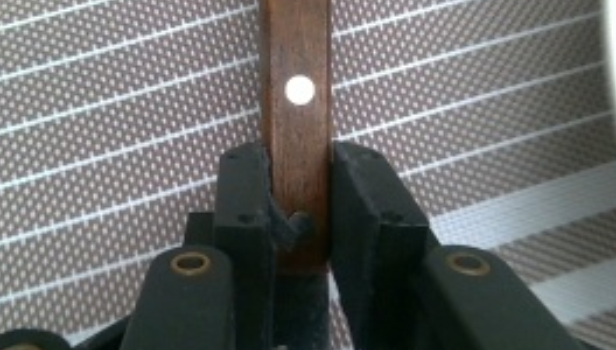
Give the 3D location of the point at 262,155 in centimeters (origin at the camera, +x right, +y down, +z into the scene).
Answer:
(-0.9, -0.4, 9.8)

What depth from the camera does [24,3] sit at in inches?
4.70

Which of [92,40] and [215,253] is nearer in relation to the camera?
[215,253]

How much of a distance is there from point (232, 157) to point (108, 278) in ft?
0.15

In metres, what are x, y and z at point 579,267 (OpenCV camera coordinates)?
(0.066, 0.023, 0.132)

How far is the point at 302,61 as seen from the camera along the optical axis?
99mm

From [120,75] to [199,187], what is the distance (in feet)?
0.11

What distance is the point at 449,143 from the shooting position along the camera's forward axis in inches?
5.14

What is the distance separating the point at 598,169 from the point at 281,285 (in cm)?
8.9

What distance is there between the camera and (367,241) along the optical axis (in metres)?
0.08

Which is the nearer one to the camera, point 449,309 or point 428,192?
point 449,309

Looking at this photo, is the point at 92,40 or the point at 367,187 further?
the point at 92,40

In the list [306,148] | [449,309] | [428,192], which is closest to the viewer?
[449,309]

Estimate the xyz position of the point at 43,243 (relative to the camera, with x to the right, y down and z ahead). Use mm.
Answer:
(-62, 16, 112)

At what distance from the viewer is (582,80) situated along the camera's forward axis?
138mm

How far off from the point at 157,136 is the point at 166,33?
1.03 inches

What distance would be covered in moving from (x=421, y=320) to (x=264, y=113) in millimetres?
48

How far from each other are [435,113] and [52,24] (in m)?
0.10

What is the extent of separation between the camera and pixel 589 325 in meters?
0.13

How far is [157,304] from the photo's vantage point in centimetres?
6.2

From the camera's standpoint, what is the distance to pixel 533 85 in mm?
136

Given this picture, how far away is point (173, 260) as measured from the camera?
71 millimetres

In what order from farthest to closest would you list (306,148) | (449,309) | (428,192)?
(428,192), (306,148), (449,309)
